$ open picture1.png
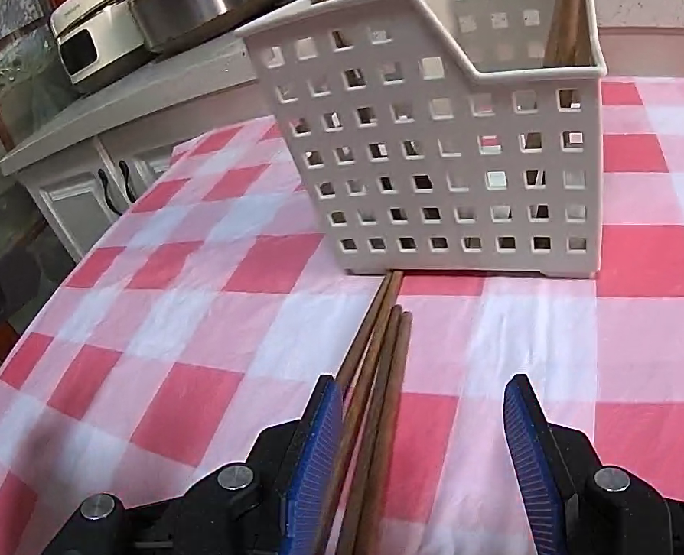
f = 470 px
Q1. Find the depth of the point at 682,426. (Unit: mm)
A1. Approx. 137 mm

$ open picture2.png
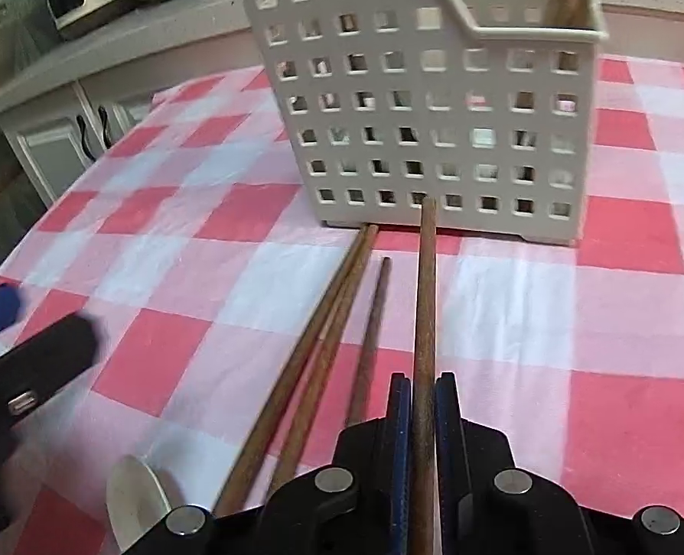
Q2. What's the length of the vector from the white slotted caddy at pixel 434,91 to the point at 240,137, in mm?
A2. Approx. 246 mm

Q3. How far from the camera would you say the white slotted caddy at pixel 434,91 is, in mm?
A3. Approx. 177 mm

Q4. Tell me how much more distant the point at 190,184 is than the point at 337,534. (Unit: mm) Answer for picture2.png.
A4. Approx. 274 mm

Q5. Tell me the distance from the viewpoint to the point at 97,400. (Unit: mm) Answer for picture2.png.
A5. Approx. 216 mm

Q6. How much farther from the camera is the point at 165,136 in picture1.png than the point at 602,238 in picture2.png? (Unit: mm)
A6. 443 mm

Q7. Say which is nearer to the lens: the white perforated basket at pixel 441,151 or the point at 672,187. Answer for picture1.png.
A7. The white perforated basket at pixel 441,151

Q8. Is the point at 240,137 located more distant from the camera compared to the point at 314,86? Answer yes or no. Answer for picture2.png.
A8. Yes

